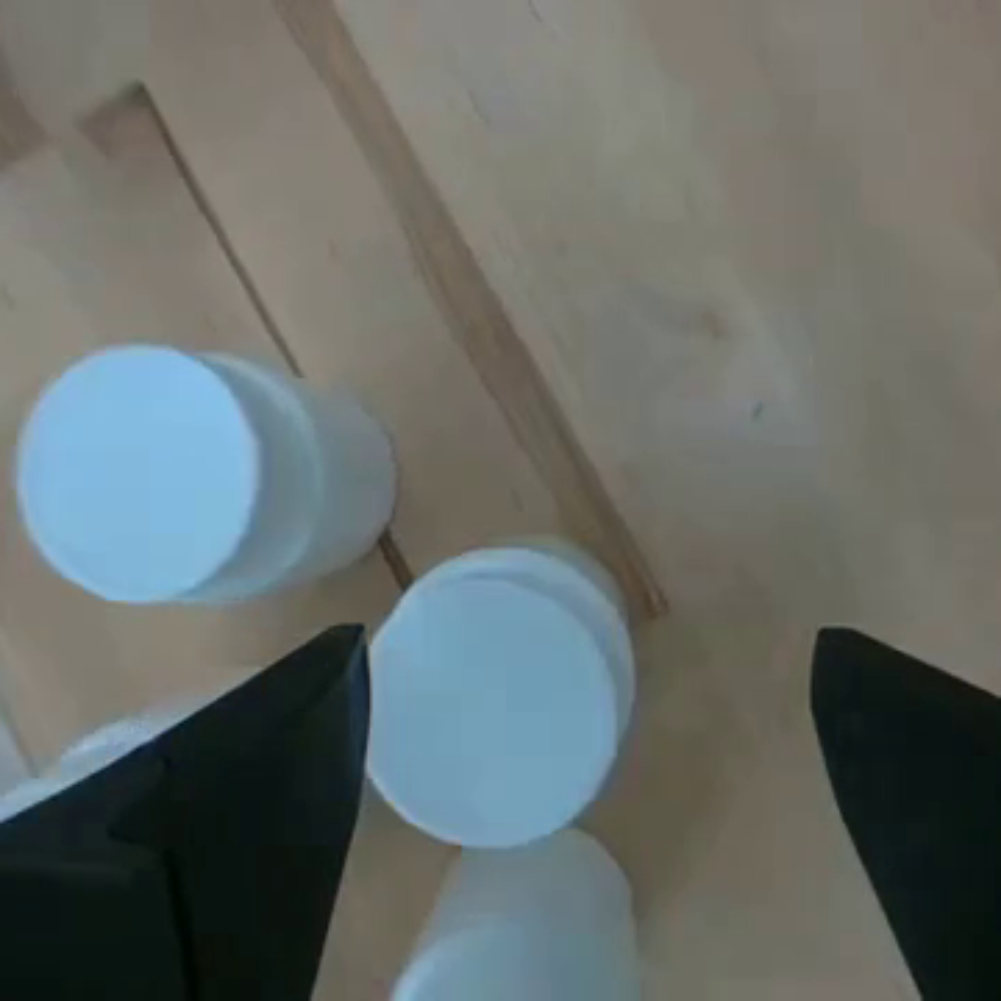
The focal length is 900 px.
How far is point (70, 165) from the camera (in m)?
0.20
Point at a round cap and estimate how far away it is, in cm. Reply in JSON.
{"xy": [137, 446], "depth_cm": 12.2}
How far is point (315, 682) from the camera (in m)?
0.09
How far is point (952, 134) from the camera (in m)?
0.18
